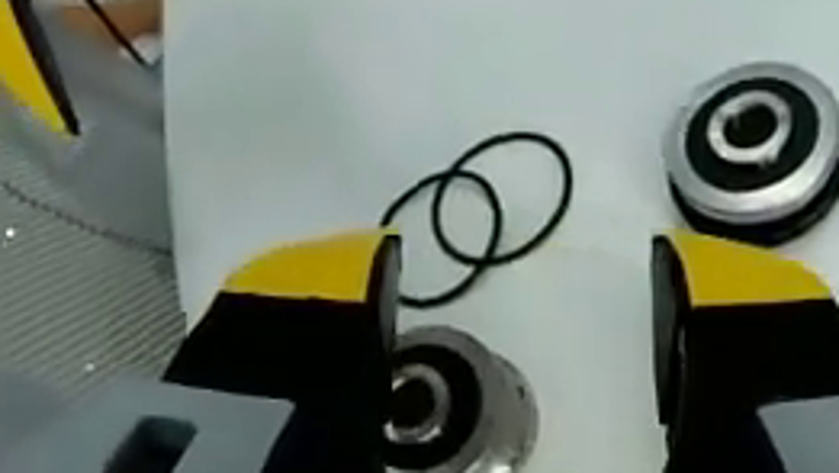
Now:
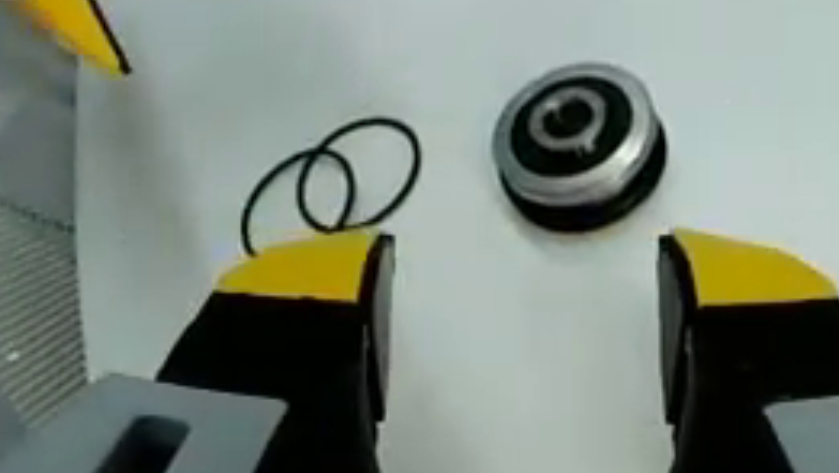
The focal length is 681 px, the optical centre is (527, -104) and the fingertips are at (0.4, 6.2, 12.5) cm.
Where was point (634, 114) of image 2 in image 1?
[821, 119]
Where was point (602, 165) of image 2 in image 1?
[790, 177]
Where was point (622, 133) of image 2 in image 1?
[809, 141]
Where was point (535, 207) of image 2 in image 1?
[716, 225]
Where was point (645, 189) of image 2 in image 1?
[829, 202]
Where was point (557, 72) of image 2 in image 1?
[729, 74]
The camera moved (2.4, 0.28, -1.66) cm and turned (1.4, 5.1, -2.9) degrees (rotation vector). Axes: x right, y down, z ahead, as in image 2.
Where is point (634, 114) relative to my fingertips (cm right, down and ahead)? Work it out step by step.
Match in image 1: (821, 119)
Lens distortion: too large to triangulate
Depth by eye ≈ 15.6 cm
Right of the camera ≈ 2.6 cm
Down from the camera ≈ 5.2 cm
Offset = (right, down, depth) - fingertips = (2.6, 5.2, 15.6) - (0.4, 6.2, 12.5) = (2.2, -1.0, 3.1) cm
Would the fingertips close on that exact spot? no
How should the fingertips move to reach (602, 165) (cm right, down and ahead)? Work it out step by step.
Match in image 1: (790, 177)
Lens distortion: too large to triangulate
Depth by eye ≈ 14.7 cm
Right of the camera ≈ 1.7 cm
Down from the camera ≈ 6.2 cm
Offset = (right, down, depth) - fingertips = (1.7, 6.2, 14.7) - (0.4, 6.2, 12.5) = (1.3, 0.0, 2.2) cm
Would the fingertips close on that exact spot? no
